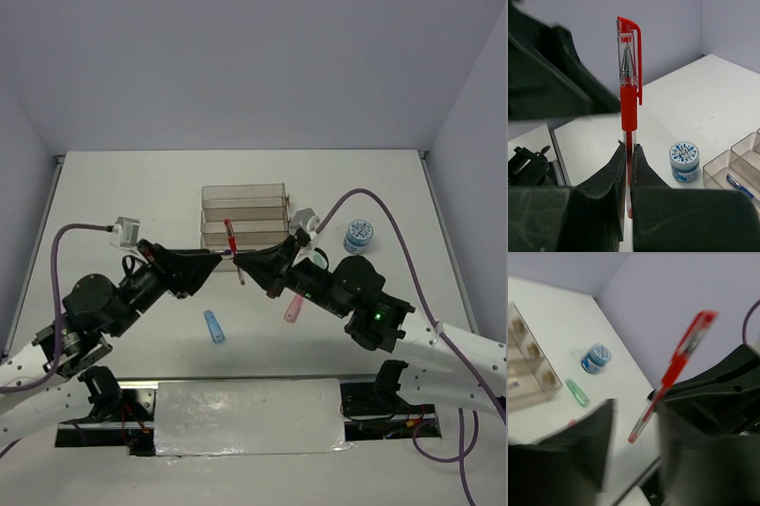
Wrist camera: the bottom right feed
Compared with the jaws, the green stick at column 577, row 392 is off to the left.
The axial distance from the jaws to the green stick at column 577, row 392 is 0.24 m.
